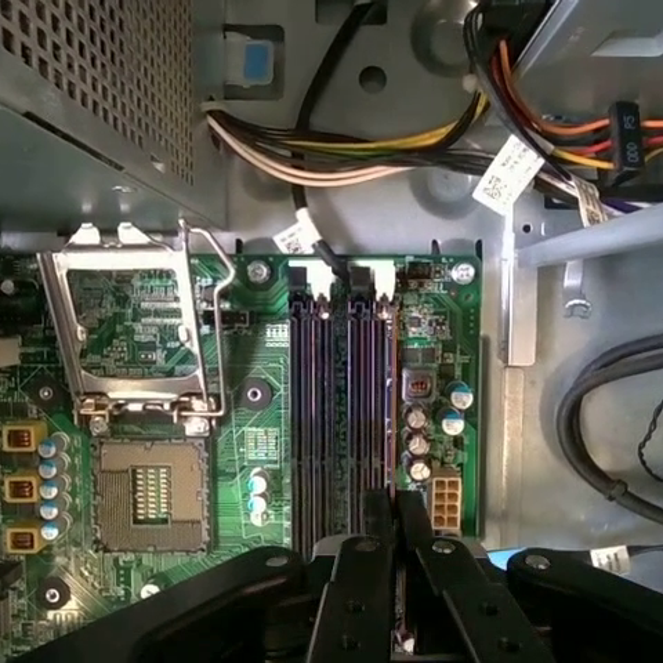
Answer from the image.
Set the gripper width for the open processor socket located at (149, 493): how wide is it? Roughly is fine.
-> 0.04 metres.
